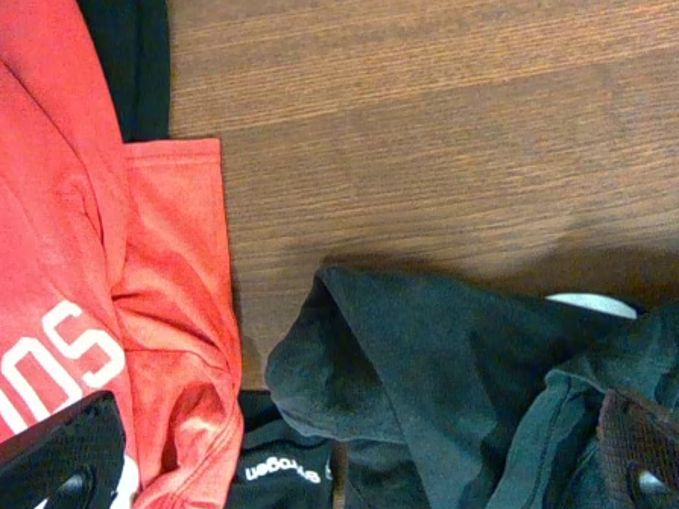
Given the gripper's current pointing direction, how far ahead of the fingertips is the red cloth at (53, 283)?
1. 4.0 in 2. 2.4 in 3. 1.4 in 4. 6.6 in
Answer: 4.
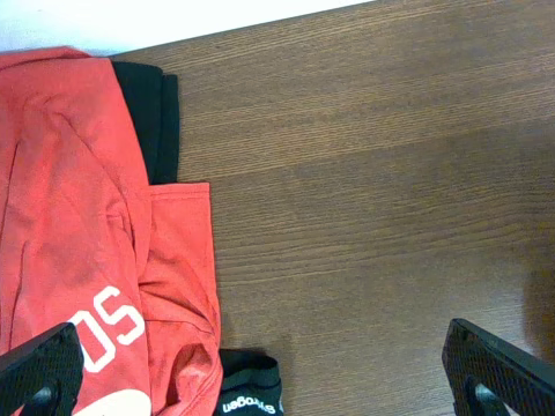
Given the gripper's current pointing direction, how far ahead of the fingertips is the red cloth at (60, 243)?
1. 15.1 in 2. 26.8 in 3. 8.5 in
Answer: 3.
